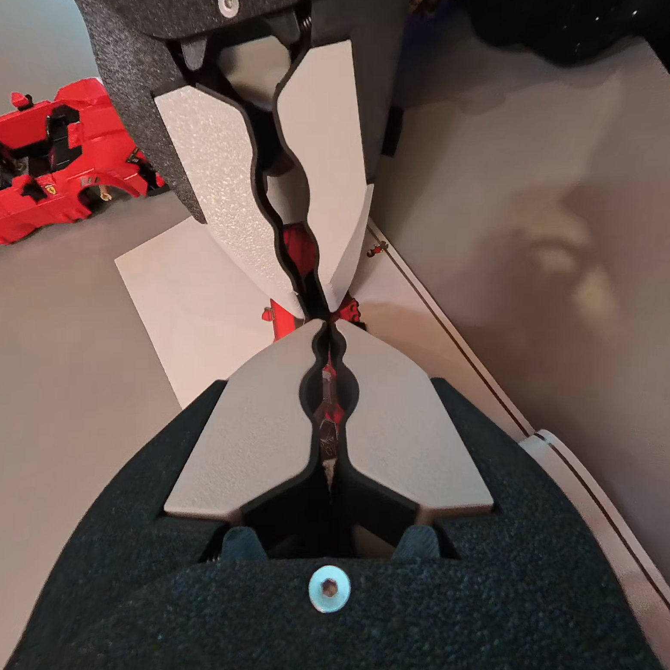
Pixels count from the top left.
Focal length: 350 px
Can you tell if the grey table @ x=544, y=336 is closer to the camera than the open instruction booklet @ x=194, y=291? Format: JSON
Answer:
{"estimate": true}
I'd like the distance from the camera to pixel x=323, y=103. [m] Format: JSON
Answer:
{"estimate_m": 0.115}
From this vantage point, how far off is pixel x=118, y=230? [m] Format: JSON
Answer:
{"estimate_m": 0.197}
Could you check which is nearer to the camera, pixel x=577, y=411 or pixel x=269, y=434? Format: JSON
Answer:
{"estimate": "pixel x=269, y=434"}
